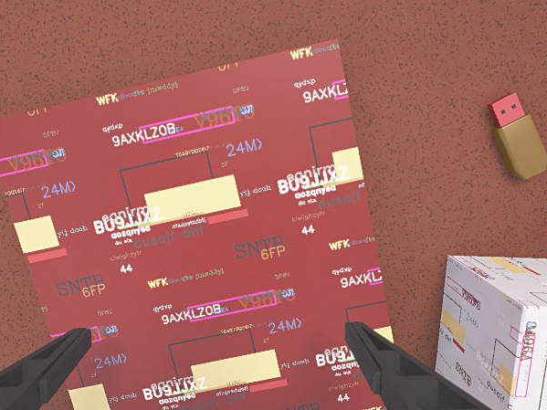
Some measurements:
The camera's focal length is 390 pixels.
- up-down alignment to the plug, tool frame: up by 75 millimeters
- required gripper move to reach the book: left by 11 millimeters, up by 28 millimeters, forward by 44 millimeters
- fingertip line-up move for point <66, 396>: left by 89 millimeters, down by 66 millimeters
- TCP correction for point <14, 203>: left by 101 millimeters, up by 44 millimeters
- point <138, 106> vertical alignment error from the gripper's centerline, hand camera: up by 90 millimeters
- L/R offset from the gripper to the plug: right by 138 millimeters
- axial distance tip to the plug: 38 millimeters
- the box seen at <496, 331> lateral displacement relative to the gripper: right by 111 millimeters
